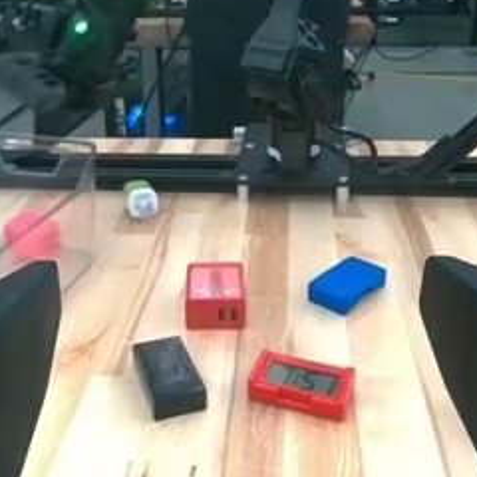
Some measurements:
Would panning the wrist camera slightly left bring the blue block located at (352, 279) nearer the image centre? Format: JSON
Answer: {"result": "no"}
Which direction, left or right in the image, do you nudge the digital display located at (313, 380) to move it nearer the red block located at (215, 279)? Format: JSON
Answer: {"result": "left"}
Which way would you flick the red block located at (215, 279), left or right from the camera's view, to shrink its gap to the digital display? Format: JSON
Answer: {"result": "right"}
